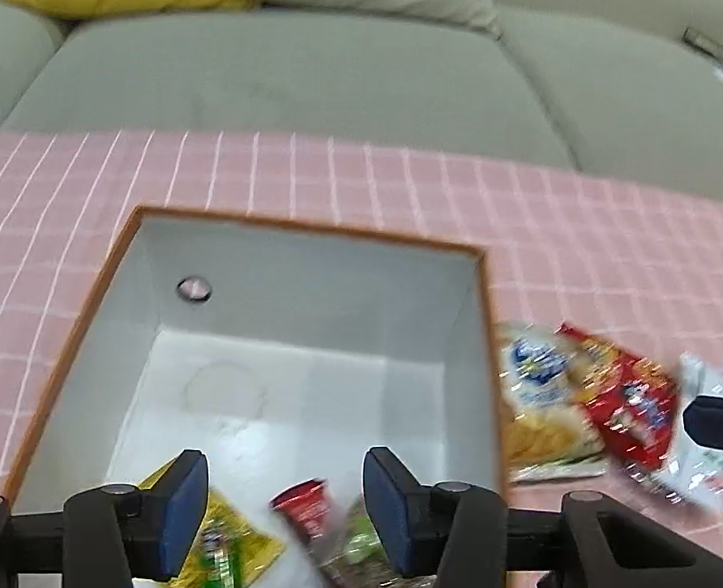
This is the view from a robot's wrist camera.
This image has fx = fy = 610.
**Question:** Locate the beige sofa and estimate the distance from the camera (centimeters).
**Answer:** column 282, row 62, 73.2 centimetres

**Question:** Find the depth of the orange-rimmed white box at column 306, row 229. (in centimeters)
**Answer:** About 34.6 centimetres

